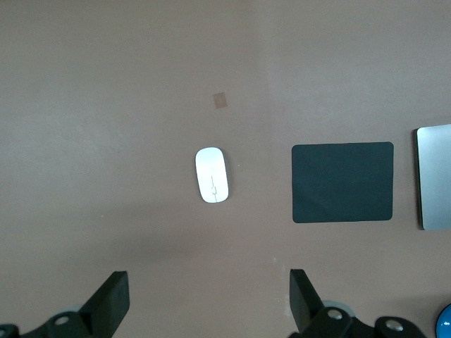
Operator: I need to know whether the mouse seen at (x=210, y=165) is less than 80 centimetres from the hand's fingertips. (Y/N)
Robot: Y
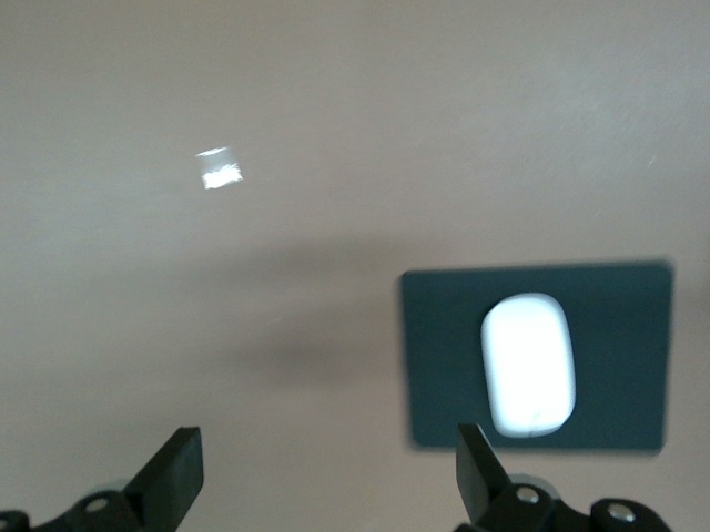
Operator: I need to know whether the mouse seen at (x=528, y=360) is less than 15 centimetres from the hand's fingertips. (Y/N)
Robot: N
